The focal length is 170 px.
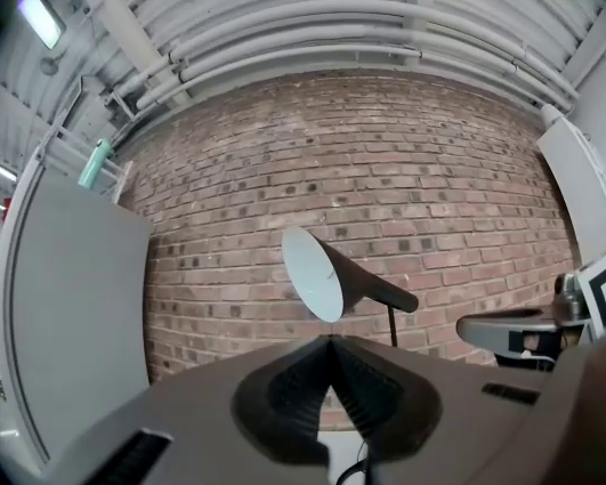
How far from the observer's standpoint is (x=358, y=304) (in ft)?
1.50

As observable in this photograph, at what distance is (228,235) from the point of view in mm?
605

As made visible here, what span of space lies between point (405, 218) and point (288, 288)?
1.441 ft

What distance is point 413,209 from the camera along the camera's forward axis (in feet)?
1.65

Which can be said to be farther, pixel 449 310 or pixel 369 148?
pixel 369 148

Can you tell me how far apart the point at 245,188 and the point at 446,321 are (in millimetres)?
834

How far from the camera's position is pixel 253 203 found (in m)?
0.62

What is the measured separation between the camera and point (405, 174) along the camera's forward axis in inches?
21.42

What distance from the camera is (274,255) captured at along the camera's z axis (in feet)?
1.80

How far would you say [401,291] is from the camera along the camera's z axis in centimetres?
29.2

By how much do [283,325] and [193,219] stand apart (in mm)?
549

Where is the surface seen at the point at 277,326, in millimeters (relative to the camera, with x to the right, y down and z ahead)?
(-80, 251, 483)

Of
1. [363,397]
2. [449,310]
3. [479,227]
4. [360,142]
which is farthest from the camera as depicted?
[360,142]

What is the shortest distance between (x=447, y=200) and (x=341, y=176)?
1.314ft

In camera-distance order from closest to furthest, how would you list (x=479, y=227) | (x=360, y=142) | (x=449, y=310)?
(x=449, y=310) → (x=479, y=227) → (x=360, y=142)

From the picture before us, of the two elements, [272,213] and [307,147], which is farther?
[307,147]

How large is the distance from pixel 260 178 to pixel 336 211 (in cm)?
32.3

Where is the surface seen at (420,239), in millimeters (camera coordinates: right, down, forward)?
(372, -15, 472)

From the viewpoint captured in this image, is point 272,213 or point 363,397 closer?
point 363,397

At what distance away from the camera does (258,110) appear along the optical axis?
2.626ft

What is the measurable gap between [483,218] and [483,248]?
122 millimetres

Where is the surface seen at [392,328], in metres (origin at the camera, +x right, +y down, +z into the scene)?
(0.173, 0.170, 0.287)

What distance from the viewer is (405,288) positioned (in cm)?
44.2
